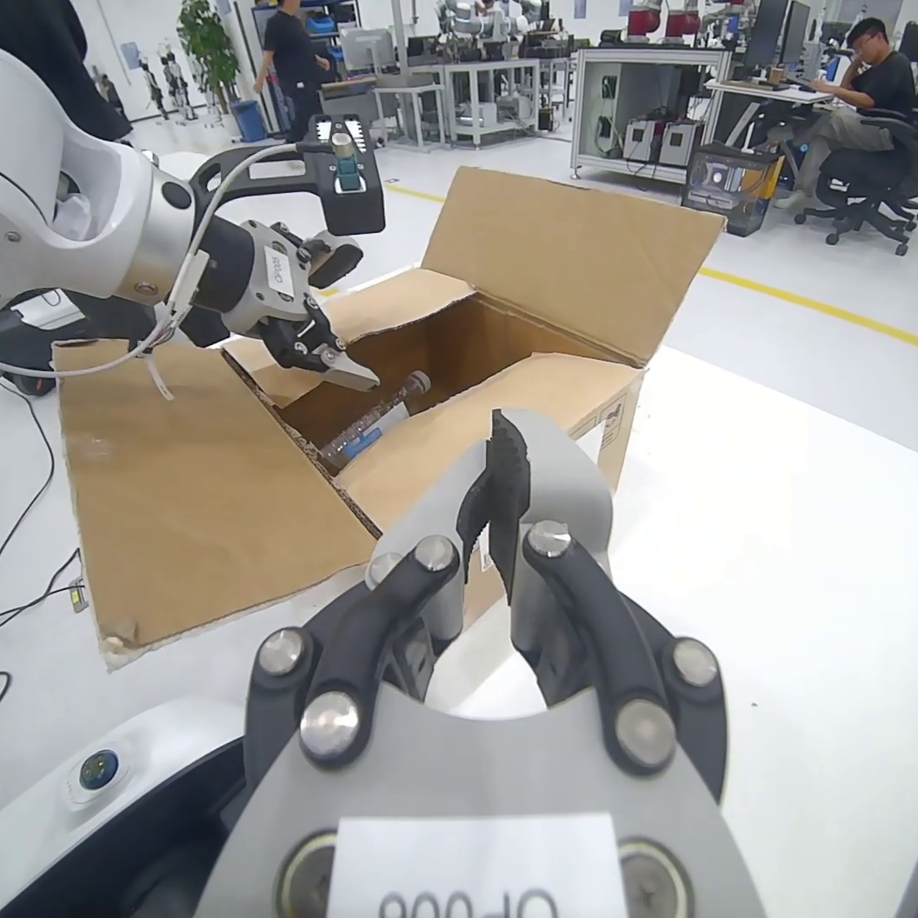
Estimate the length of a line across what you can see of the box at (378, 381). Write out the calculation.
Actual size ~ 41.4 cm
Edges: (72, 487), (695, 272)
Size in the image = sqrt((695 - 72)**2 + (487 - 272)**2) = 659 px
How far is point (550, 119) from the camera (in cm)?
468.9
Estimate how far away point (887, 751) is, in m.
0.265
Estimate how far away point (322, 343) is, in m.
0.300
